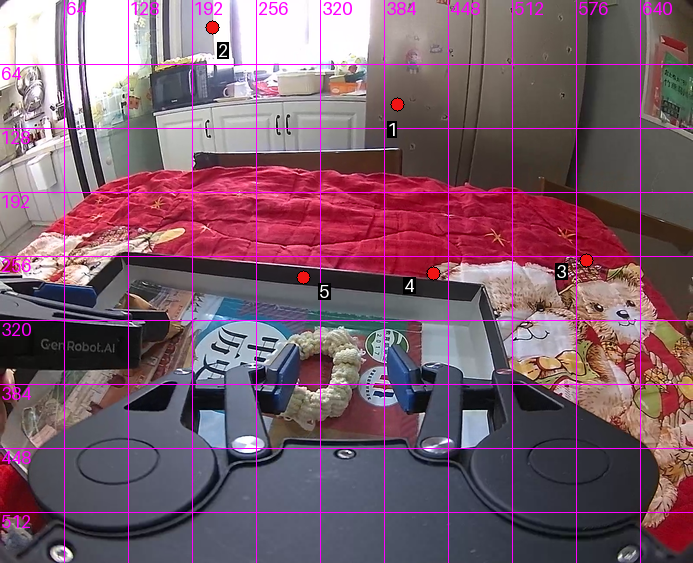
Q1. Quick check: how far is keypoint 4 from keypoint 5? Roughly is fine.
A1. 13 centimeters

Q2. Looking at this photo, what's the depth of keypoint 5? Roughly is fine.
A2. 24 centimeters

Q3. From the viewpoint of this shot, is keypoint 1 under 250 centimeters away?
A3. yes

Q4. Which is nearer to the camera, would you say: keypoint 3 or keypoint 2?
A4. keypoint 3

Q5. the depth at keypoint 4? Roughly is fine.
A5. 30 centimeters

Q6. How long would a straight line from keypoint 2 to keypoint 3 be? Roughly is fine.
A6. 237 centimeters

